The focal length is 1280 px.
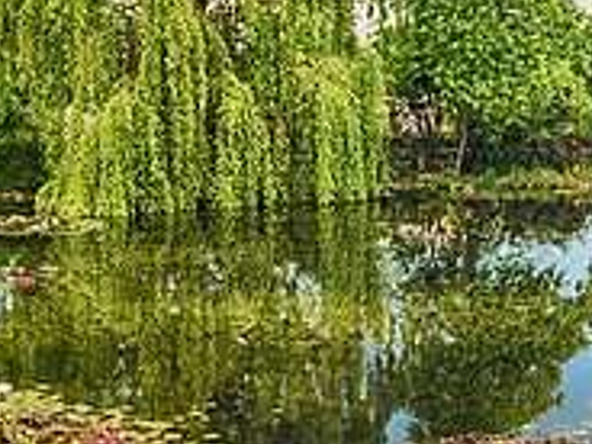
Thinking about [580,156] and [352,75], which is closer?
[352,75]

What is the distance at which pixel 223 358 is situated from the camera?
36.1ft

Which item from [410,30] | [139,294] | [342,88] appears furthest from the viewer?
[410,30]

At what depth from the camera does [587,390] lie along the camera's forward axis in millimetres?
9405

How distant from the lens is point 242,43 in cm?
2609

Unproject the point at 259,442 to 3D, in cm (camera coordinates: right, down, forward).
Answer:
(-21, 139, 811)

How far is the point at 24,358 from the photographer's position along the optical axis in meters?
11.4

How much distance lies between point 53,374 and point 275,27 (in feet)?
51.8

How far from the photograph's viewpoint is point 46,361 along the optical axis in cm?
1120

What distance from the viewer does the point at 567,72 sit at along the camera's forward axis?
3744 centimetres

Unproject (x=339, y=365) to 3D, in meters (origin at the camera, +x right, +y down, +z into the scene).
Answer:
(0.38, 1.19, 10.62)

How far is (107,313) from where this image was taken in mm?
13812

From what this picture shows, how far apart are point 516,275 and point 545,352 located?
564 cm

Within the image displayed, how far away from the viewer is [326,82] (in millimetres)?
26266

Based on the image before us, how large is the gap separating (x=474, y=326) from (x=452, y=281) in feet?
11.4

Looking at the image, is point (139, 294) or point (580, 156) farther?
point (580, 156)

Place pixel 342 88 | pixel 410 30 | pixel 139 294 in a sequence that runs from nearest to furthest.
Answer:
pixel 139 294 → pixel 342 88 → pixel 410 30

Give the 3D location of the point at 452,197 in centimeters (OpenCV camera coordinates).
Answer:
(416, -64, 3347)

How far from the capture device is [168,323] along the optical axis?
13.0m

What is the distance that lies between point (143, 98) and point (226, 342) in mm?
12798

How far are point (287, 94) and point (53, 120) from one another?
4.51 m

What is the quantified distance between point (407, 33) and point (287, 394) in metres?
29.2

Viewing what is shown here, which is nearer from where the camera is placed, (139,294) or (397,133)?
(139,294)
